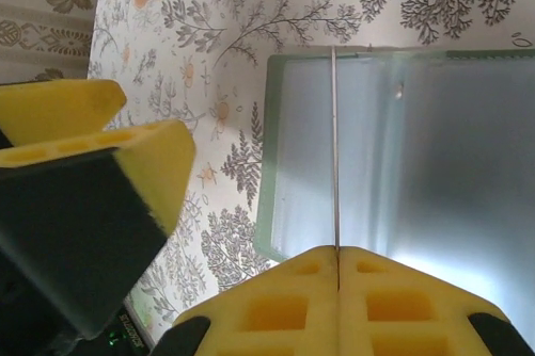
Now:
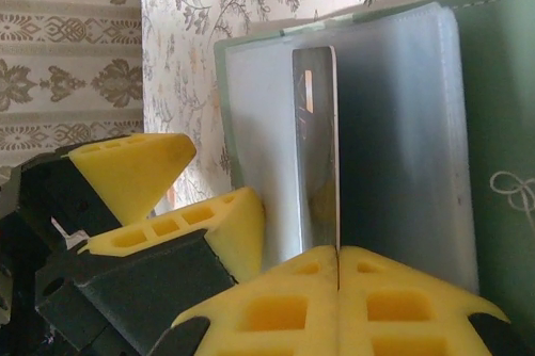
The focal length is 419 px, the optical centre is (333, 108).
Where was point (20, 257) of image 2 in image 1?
hidden
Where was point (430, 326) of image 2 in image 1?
on the gripper
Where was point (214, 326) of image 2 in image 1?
on the gripper
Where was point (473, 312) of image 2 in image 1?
on the gripper
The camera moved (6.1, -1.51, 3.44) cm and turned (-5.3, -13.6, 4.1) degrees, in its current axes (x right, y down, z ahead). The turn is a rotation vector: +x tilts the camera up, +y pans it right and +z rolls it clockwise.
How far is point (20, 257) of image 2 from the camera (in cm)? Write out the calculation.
Match in image 1: hidden, so can't triangulate
Depth: about 15.7 cm
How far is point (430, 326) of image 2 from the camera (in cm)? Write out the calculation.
Match in image 1: it moves with the camera, so can't triangulate
Depth: about 6.1 cm
